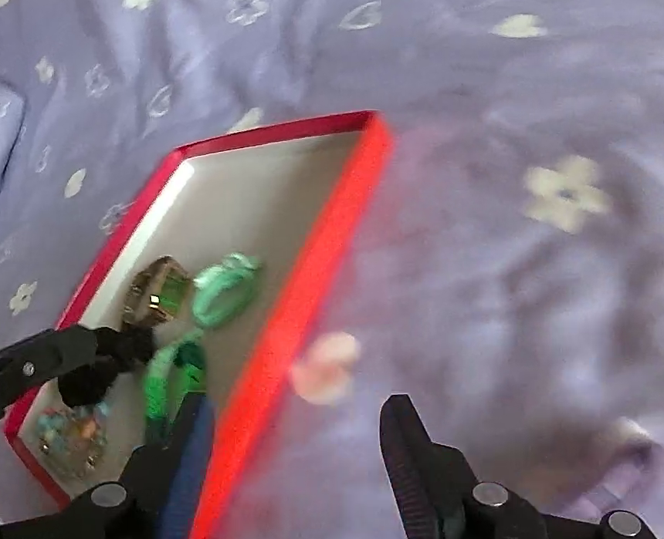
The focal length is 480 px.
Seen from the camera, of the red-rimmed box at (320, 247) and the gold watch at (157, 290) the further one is the gold watch.
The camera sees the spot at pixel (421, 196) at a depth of 26 cm.
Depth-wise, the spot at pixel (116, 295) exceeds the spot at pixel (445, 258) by 13 cm.
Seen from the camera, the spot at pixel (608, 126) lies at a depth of 21 cm.
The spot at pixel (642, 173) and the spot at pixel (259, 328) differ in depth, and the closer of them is the spot at pixel (642, 173).
